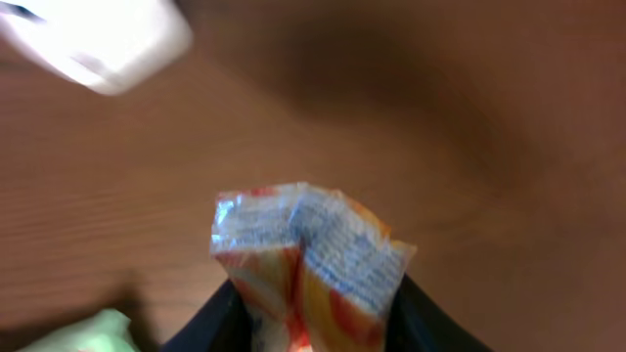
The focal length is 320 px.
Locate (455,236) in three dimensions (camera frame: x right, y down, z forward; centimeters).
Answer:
(12.6, 5.3, 27.3)

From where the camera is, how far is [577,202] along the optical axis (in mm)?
281

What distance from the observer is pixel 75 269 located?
0.827 feet

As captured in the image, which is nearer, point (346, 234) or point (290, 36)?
point (346, 234)

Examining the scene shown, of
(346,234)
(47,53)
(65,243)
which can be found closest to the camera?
(346,234)

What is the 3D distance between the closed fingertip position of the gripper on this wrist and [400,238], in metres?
0.193

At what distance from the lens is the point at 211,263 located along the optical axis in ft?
0.851

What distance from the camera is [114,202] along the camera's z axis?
25.5 centimetres

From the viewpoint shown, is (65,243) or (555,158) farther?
(555,158)

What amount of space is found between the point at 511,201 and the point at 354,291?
0.266 meters

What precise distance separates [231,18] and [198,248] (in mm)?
194

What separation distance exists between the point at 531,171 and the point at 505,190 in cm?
3.0

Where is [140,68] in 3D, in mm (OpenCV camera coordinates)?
(-126, -78, 234)

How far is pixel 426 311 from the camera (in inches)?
2.60

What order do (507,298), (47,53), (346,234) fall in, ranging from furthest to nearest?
(507,298), (47,53), (346,234)

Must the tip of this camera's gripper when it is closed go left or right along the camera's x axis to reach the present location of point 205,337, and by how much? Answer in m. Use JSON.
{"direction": "left", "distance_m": 0.020}

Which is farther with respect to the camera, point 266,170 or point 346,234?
point 266,170

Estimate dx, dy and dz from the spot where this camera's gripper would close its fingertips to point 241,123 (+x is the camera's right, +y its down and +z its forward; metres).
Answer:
(-0.057, -0.077, 0.168)

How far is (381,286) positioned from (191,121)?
23.0cm

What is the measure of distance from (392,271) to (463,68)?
0.260 metres

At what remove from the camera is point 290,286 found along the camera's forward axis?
3.04 inches

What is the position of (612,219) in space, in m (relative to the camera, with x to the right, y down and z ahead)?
(0.272, 0.040, 0.282)

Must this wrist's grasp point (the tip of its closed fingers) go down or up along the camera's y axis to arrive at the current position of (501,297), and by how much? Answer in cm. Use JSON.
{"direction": "down", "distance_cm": 7.3}

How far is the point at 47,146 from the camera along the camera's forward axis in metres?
0.253

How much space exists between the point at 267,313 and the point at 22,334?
0.954 feet

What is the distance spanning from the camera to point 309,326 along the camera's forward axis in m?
0.078

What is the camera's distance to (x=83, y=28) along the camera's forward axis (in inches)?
7.56
